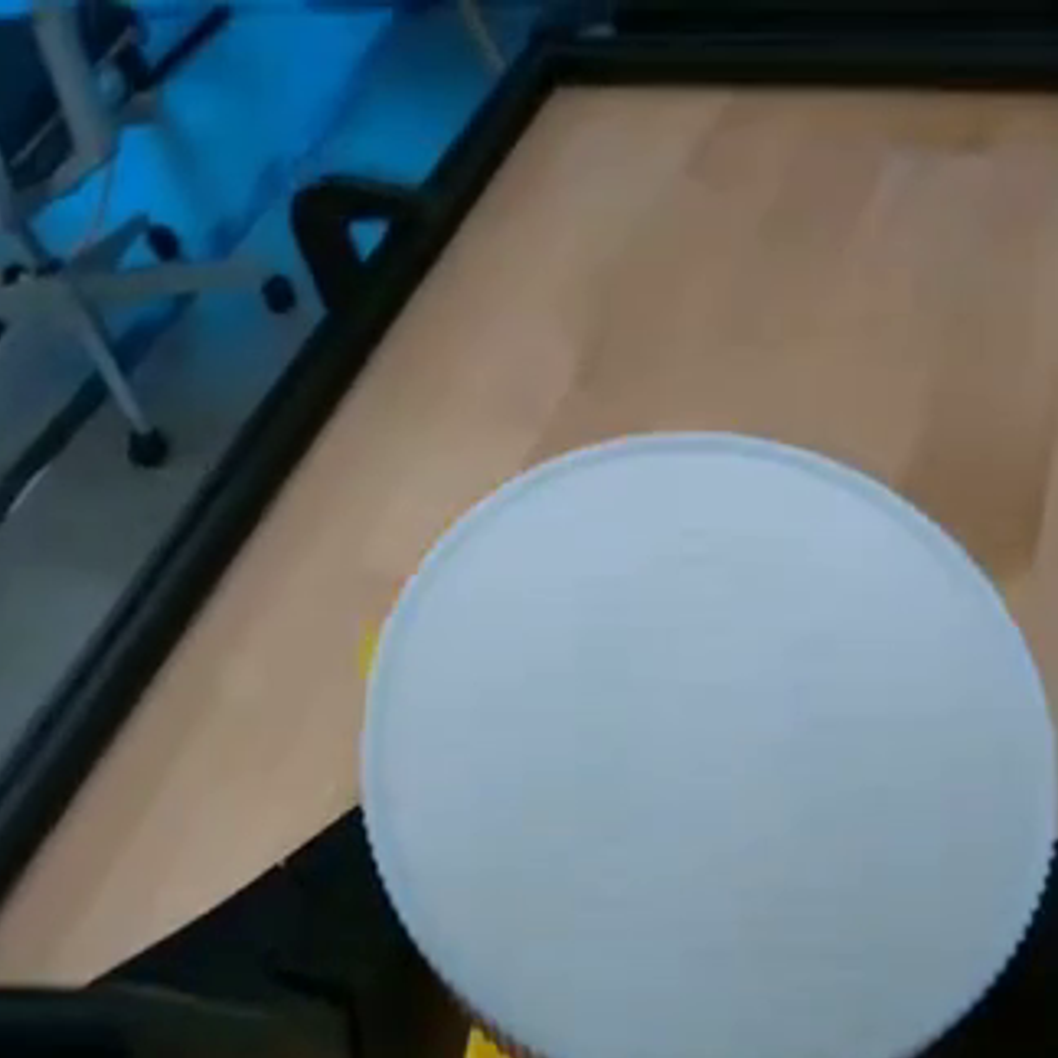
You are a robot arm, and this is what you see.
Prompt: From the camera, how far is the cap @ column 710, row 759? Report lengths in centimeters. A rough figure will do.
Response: 7 centimeters.

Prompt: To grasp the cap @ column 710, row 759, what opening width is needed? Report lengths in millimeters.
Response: 44 millimeters.

